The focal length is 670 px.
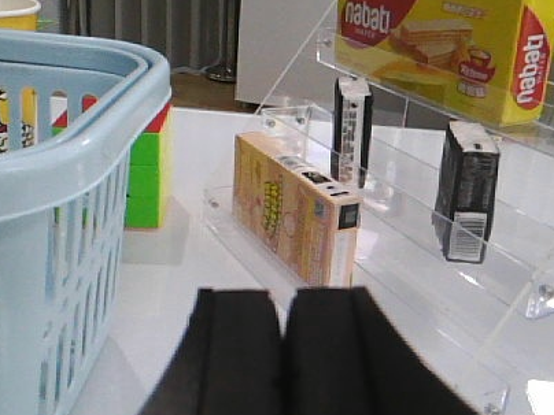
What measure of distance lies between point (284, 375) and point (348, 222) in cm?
37.1

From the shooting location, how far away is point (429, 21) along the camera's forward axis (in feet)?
1.555

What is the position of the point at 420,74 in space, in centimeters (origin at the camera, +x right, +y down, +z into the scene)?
(10.6, -9.8, 49.3)

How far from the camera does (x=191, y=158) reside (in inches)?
29.26

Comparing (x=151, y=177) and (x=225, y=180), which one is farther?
(x=225, y=180)

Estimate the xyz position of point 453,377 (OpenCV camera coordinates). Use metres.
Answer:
(0.111, 0.106, 0.438)

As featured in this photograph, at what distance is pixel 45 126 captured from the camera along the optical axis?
41.9cm

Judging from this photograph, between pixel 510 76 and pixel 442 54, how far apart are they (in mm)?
61

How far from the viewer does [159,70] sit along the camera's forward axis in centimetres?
36.0

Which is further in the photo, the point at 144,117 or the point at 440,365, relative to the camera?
the point at 440,365

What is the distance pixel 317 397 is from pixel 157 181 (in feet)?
1.595

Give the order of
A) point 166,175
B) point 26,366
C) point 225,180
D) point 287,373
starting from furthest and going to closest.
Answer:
point 225,180
point 166,175
point 26,366
point 287,373

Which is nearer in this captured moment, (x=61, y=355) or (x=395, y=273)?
(x=61, y=355)

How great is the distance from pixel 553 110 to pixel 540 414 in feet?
0.626

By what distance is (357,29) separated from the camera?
548 millimetres

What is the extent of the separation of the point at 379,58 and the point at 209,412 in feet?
1.565

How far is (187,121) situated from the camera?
85.9 centimetres

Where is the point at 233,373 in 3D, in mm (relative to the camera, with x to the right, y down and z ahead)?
(-6, 22, 93)

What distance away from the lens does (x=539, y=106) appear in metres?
0.446

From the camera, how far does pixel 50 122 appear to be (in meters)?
0.423

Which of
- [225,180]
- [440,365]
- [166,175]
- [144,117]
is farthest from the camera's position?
[225,180]

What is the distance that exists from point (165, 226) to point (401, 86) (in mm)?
236

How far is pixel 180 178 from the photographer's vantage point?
690 mm
